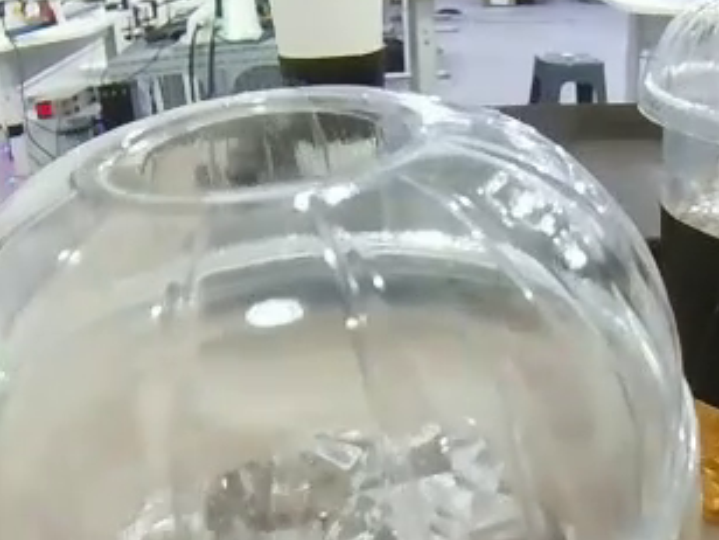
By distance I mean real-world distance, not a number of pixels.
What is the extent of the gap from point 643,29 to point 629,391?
72.25 inches

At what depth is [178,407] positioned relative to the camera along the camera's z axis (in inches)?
2.62

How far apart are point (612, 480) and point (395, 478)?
0.02 metres

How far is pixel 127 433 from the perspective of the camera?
6.7 centimetres

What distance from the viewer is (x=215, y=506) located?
6.5 centimetres

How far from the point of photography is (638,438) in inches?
2.82

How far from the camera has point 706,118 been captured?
21.1 cm

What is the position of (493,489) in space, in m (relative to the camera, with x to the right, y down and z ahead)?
(0.011, 0.018, 0.066)

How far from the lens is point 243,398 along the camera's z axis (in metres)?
0.07

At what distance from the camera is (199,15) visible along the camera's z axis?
2281 millimetres

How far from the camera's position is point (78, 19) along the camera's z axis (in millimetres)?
2225

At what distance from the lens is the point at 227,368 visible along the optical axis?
67 millimetres

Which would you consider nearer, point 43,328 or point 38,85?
point 43,328

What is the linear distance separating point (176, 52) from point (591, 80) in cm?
205.5

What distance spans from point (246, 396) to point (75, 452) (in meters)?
0.02

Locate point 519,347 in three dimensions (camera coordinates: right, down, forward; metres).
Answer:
(0.013, 0.006, 0.069)

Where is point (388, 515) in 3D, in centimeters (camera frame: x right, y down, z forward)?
(0.2, 1.9, 6.5)

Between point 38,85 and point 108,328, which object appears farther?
point 38,85

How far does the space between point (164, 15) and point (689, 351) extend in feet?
8.10
